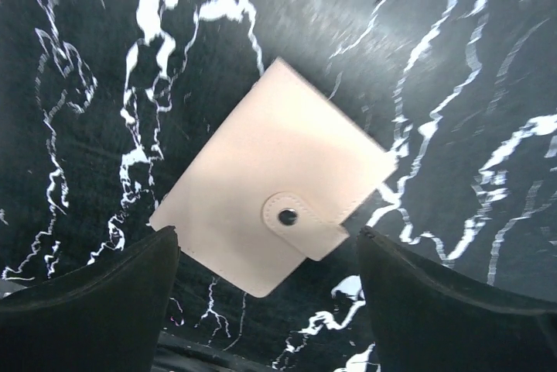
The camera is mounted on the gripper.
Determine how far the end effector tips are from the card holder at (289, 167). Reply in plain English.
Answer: Looks like 1.3 inches.
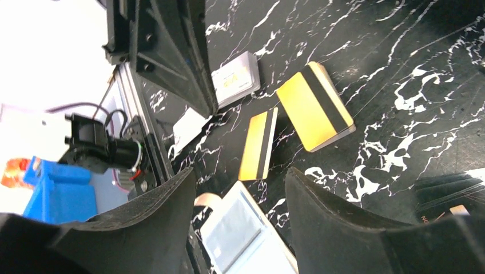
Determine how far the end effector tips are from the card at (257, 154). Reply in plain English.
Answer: Looks like 6.8 inches.
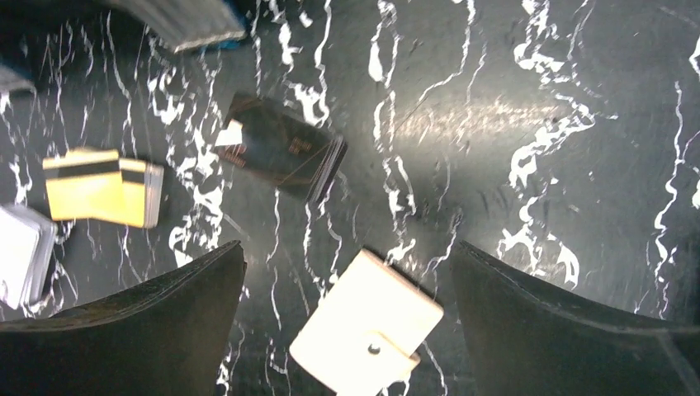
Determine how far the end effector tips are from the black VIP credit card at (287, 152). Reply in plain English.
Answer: Looks like 5.4 inches.
